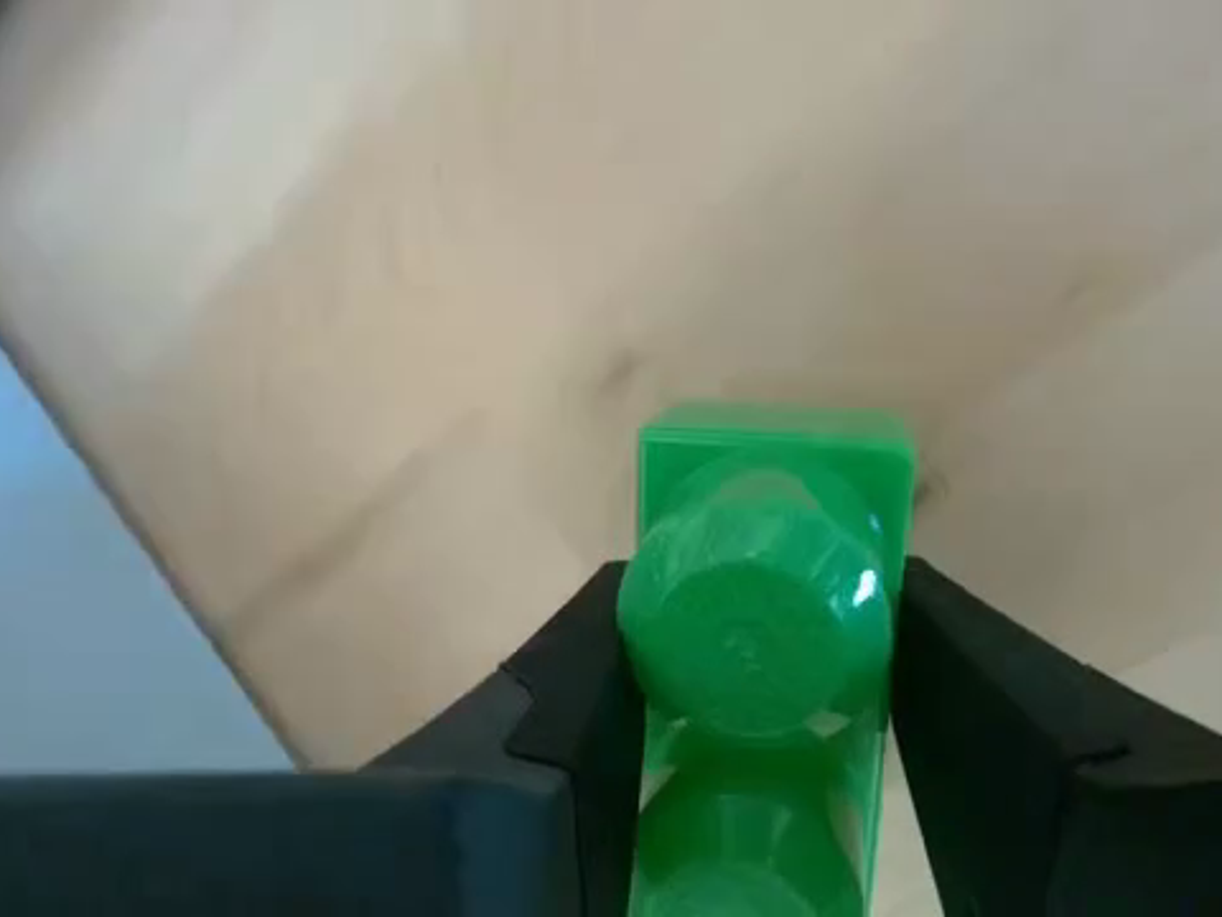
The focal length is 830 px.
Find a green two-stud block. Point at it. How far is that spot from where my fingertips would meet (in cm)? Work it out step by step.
Where the fingertips would meet: at (762, 611), depth ≈ 11.0 cm
Green two-stud block: at (770, 548), depth ≈ 7.4 cm
Ahead = object depth − fingertip depth = 7.4 − 11.0 = -3.6 cm
Right of the fingertips ≈ -0.3 cm
Down from the fingertips ≈ -1.2 cm
Distance = √(ahead² + right² + down²) = √((-3.6)² + (-0.3)² + (-1.2)²) = 3.8 cm
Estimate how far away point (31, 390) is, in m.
0.161
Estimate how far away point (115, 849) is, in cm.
3.5
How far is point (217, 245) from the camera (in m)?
0.145
